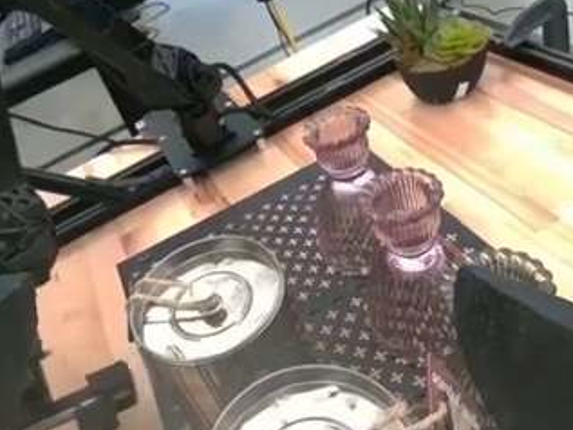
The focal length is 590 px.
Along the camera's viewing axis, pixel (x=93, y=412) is 42.0 cm out.
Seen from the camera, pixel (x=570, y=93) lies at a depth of 67.9 cm.
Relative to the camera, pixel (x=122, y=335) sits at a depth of 58.8 cm.
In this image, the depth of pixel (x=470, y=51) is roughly 68.4 cm.
